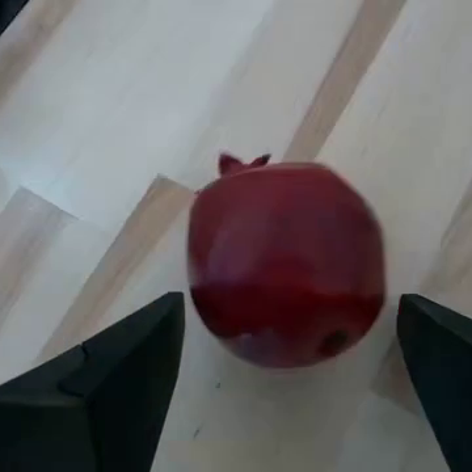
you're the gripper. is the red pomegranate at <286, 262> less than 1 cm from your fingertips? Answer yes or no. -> no
